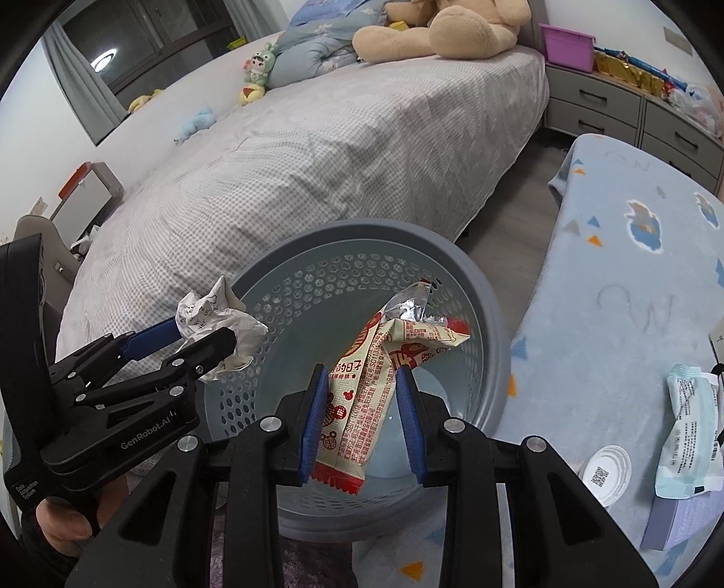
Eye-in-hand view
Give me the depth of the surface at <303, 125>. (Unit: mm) 372 mm
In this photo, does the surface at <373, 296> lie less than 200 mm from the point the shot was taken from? Nope
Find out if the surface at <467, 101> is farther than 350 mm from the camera Yep
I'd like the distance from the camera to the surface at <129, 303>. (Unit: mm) 256 mm
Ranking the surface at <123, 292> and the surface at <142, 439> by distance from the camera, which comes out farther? The surface at <123, 292>
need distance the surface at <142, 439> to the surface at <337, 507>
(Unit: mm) 138 mm
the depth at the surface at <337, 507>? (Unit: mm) 154 mm
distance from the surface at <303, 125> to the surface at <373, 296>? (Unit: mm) 301 mm
